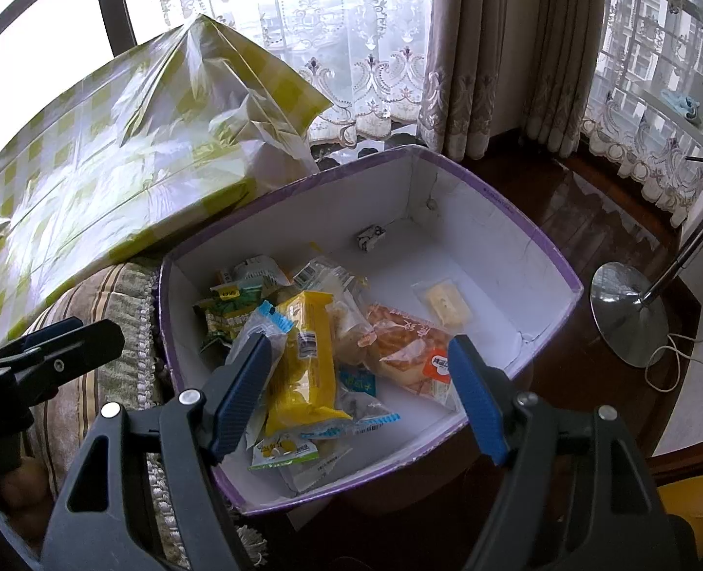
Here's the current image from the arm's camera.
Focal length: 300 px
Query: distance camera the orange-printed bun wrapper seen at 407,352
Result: 249 mm
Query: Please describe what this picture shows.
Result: A gripper with blue-padded fingers is positioned over an open container holding an assortment of packaged items, with curtains and a checked plastic cover in the background.
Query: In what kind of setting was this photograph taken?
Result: It was taken indoors, in a room with a dark, glossy floor and curtained windows.
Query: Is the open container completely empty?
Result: No, the container is not empty.
